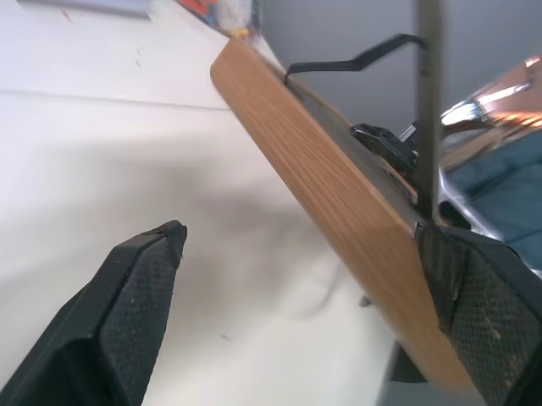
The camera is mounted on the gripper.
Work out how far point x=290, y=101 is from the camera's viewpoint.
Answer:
12.7cm
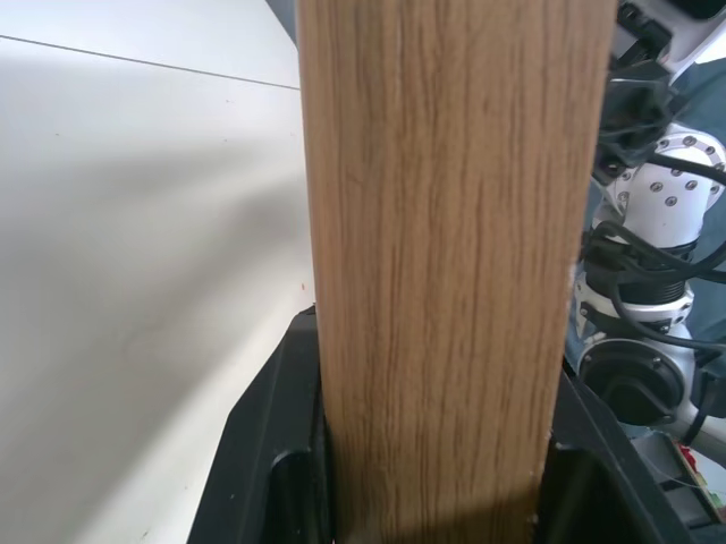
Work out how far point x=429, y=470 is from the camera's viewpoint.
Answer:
6.1cm
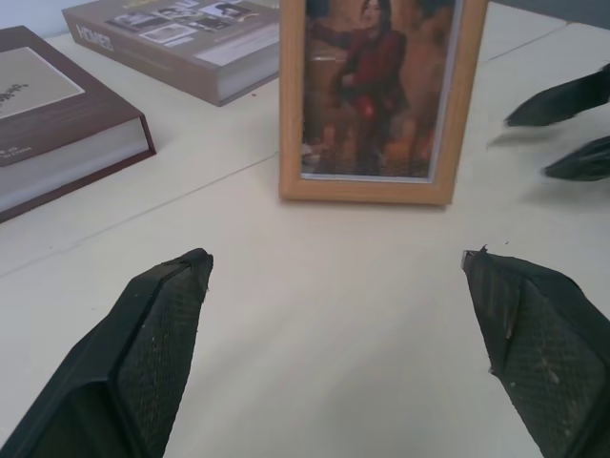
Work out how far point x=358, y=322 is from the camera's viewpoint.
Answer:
21.1cm
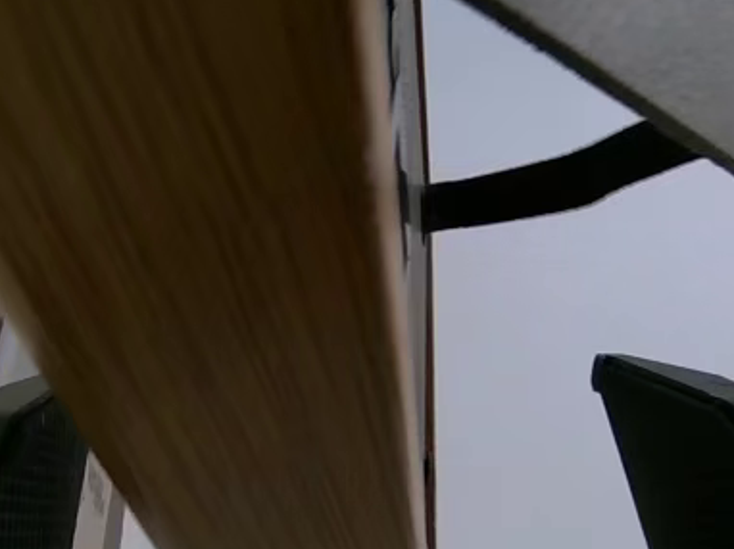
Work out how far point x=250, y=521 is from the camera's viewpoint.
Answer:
8.0cm
